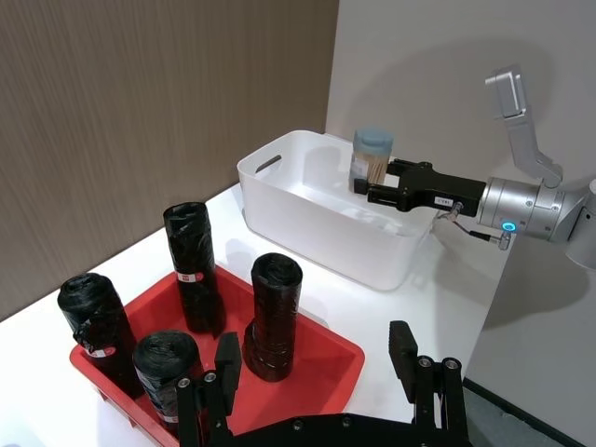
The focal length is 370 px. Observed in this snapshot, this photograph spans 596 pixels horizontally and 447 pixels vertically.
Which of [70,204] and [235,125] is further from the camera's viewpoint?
[235,125]

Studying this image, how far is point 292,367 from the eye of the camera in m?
0.416

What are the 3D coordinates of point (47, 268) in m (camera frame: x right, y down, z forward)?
(-0.330, 0.066, 0.476)

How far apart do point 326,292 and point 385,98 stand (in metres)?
0.496

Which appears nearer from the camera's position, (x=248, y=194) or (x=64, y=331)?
(x=64, y=331)

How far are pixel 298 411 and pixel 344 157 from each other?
42.3 centimetres

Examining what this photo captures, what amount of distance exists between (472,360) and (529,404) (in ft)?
0.580

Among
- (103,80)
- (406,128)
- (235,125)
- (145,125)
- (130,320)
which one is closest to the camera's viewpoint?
(130,320)

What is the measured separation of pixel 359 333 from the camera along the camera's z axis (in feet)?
1.526

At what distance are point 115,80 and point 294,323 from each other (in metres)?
0.366

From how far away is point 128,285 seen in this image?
1.683 ft

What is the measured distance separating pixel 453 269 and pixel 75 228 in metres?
0.546

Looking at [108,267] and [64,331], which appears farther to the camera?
[108,267]

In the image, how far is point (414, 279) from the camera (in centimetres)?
54.5

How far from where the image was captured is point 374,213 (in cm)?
66.7

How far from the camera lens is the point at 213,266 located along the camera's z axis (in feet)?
1.399

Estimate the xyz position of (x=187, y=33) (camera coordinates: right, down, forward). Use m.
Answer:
(-0.156, -0.257, 0.508)

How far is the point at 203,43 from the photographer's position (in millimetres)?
536

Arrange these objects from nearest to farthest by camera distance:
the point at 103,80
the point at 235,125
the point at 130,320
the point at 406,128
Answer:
the point at 130,320 → the point at 103,80 → the point at 235,125 → the point at 406,128

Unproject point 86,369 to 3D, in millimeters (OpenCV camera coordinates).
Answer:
(-198, 140, 337)

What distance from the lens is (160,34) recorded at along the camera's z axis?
0.475 m

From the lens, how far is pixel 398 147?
0.847 meters

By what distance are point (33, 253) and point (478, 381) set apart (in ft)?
3.762
